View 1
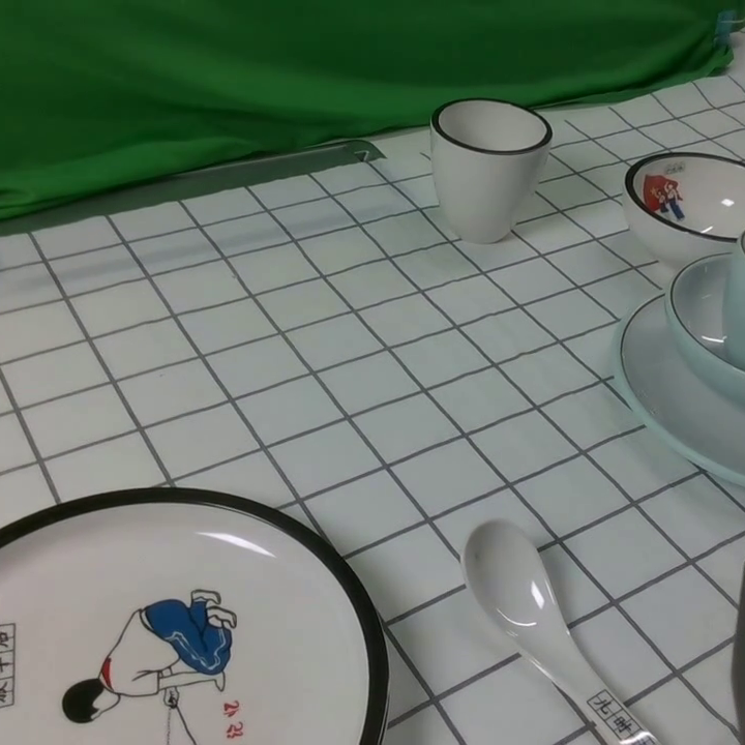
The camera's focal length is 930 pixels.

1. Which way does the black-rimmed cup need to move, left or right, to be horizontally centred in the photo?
Left.
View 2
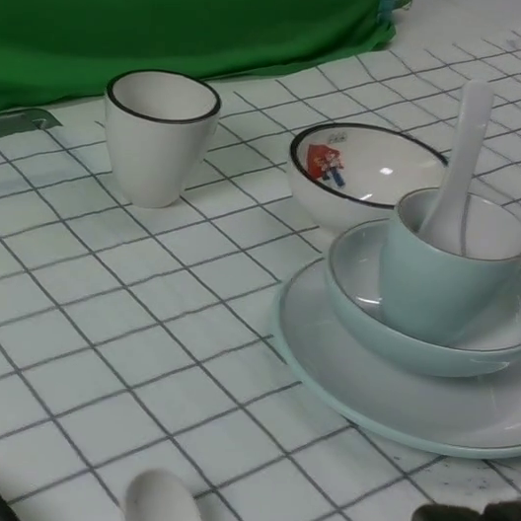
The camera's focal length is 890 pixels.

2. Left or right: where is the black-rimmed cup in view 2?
Left.
